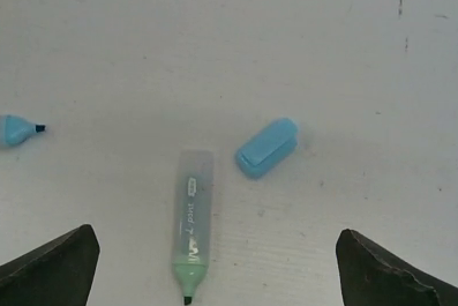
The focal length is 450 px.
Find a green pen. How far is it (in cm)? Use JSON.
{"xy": [192, 224], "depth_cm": 29.7}
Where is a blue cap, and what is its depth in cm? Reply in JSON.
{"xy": [267, 147], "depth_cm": 30.6}
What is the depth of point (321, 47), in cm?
34.3
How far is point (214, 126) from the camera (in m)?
0.328
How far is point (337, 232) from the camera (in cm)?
30.6
